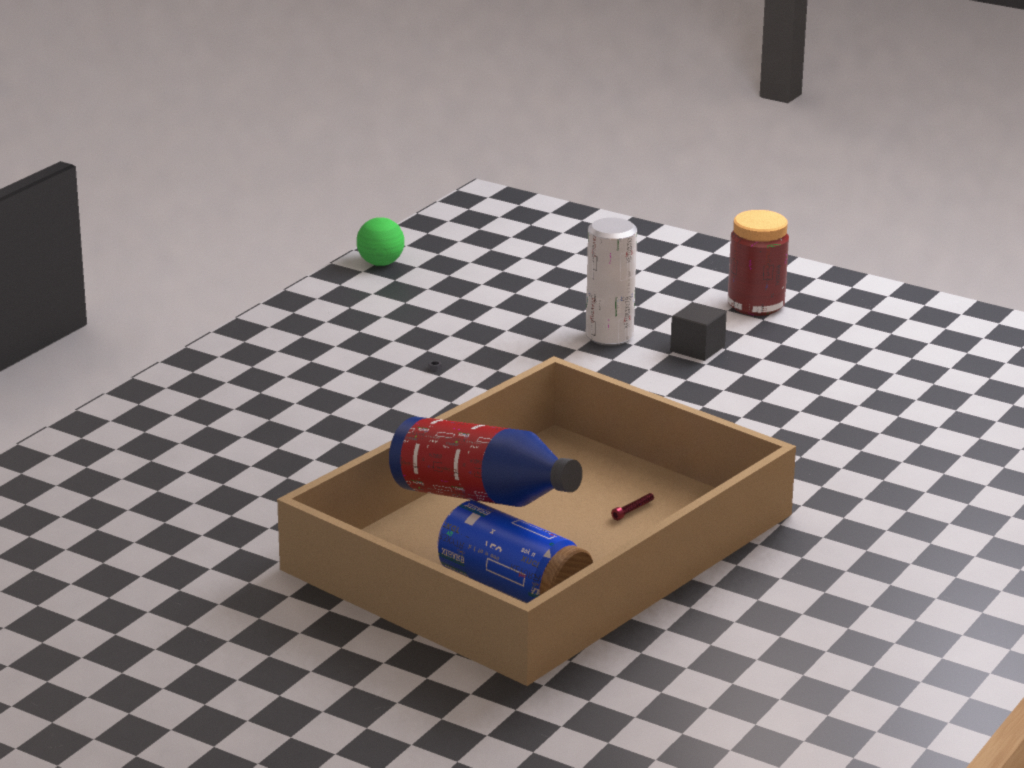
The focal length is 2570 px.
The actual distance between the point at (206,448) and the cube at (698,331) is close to 56 cm.
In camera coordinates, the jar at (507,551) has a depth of 230 cm.
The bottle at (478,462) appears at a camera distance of 232 cm.
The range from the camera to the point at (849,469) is 258 cm.
